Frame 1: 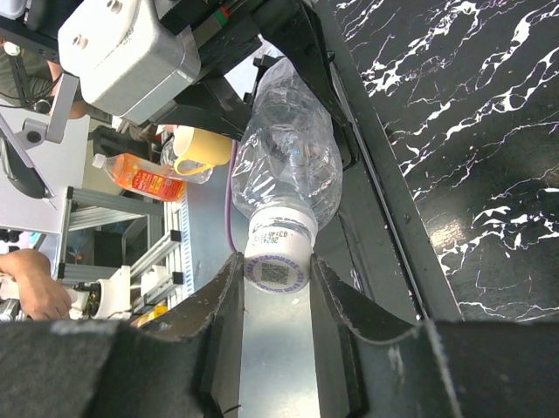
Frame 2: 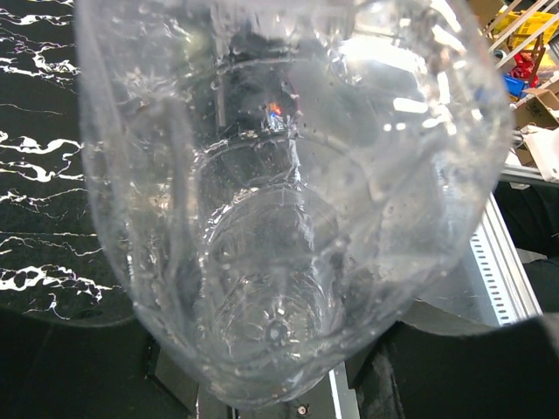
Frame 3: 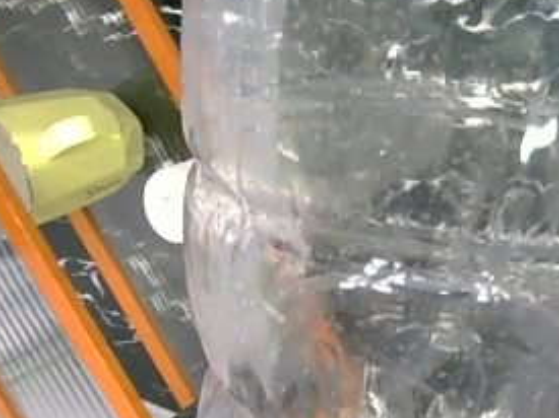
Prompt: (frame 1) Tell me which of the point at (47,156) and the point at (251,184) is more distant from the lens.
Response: point at (47,156)

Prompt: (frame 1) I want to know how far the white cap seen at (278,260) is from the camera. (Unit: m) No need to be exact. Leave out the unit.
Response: 0.14

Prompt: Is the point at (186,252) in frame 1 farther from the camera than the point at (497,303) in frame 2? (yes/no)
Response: Yes.

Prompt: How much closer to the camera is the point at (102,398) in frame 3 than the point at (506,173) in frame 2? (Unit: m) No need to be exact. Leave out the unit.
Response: 0.27

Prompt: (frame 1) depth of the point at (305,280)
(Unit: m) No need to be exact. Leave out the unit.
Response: 0.14

